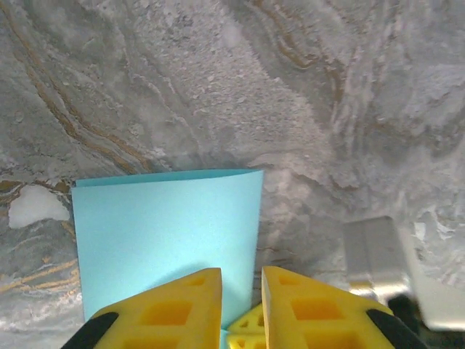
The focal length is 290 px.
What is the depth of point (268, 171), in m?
0.19
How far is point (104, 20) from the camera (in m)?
0.12
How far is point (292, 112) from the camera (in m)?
0.19
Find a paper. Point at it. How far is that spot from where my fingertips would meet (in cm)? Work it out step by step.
Where the fingertips would meet: pixel (240, 282), depth ≈ 9.3 cm
Paper: pixel (150, 229), depth ≈ 14.5 cm
Forward = object depth - fingertip depth = 14.5 - 9.3 = 5.2 cm
Right of the fingertips ≈ -4.5 cm
Down from the fingertips ≈ -0.7 cm
Straight-line distance = √(forward² + right² + down²) = √(5.2² + (-4.5)² + (-0.7)²) = 6.9 cm
